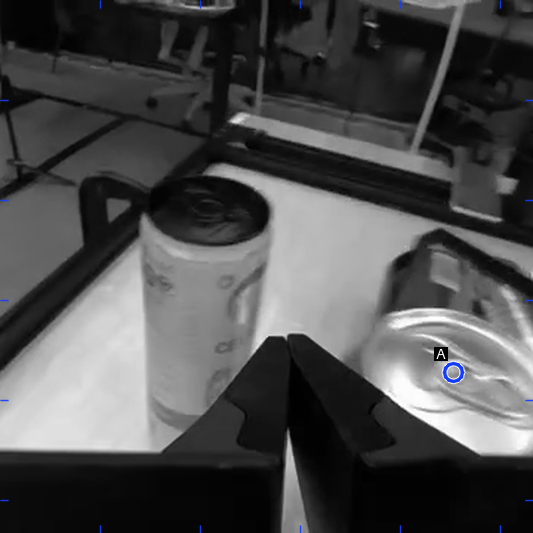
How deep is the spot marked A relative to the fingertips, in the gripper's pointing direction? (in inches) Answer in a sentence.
The along-axis distance from the fingertips to the spot marked A works out to 0.5 inches.
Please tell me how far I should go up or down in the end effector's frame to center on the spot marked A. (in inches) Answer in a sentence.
Seen from the wrist camera, the spot marked A sits off the gripper axis vertically, at 0.5 inches down.
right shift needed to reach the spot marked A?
Yep.
